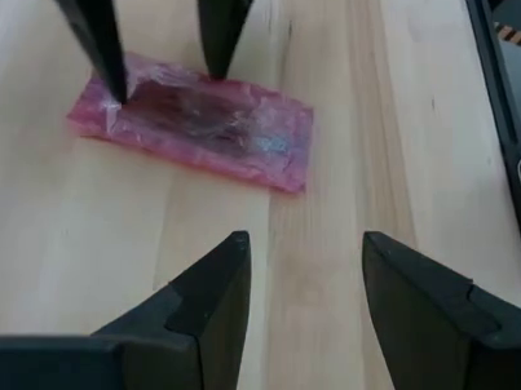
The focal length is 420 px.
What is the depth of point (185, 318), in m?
0.063
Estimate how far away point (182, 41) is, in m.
0.221
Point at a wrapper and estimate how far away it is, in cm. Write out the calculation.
Position in the image: (224, 125)
Opposite edges: (84, 89), (309, 148)
Span in the image = sqrt((309 - 84)**2 + (148 - 89)**2) = 233 px
Real span ~ 11.1 cm
Depth = focal length * real span / span in the image = 420 * 11.1 / 233 = 20.0 cm
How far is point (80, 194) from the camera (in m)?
0.174
